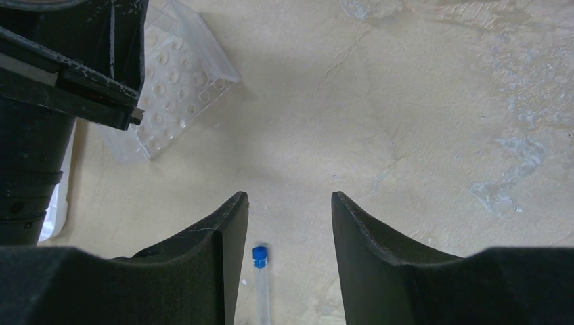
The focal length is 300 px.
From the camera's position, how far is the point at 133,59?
19.1cm

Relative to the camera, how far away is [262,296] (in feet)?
0.924

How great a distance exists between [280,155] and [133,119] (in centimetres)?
12.0

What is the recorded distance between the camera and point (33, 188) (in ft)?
0.476

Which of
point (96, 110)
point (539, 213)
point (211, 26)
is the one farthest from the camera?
point (211, 26)

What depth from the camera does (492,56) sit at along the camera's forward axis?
203mm

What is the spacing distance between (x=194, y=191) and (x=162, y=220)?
0.054 meters

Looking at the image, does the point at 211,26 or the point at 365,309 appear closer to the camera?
the point at 365,309

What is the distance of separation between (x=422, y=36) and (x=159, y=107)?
241mm

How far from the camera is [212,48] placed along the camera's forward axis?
0.862 feet

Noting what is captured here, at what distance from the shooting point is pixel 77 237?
0.348 m

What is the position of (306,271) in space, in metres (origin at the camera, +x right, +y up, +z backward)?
(0.013, -0.095, -0.267)

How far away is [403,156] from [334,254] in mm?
102

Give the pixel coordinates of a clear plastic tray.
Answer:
(176, 94)

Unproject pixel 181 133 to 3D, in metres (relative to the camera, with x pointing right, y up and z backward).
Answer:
(-0.108, 0.033, -0.285)

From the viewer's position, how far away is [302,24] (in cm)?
23.7

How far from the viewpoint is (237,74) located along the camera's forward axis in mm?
259
